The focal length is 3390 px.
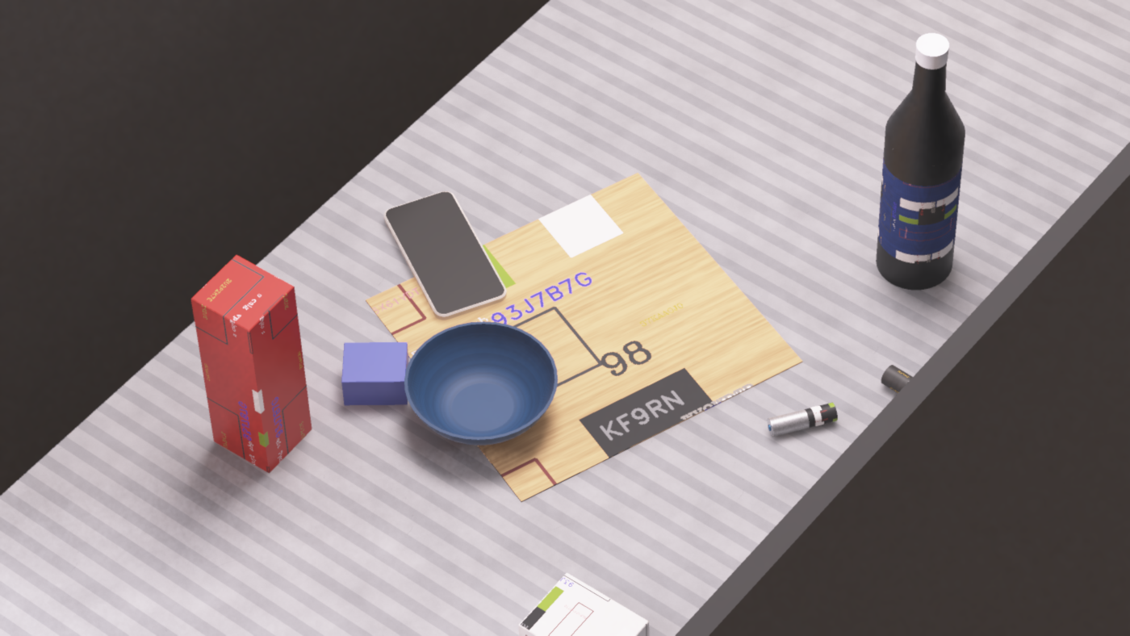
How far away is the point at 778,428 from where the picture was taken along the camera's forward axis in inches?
126.40

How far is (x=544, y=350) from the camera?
3238 mm

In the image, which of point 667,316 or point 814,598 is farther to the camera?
point 667,316

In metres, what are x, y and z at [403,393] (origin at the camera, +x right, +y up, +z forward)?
(-0.154, -0.072, 3.244)

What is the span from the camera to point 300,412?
3.20 meters

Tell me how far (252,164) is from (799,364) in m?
0.75

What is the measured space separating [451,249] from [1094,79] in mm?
702

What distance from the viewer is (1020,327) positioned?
276.5 centimetres

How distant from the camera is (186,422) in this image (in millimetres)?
3250

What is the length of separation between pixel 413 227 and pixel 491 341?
0.19 meters

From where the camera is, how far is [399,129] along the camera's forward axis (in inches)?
155.53

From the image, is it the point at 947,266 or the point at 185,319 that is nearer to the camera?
the point at 947,266

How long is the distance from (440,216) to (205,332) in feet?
1.25

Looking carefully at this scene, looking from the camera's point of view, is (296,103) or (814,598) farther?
(296,103)

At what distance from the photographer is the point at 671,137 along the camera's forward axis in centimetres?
348.2

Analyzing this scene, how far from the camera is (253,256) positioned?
381.6 cm

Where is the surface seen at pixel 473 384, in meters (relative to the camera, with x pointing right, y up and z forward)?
(-0.088, -0.064, 3.265)
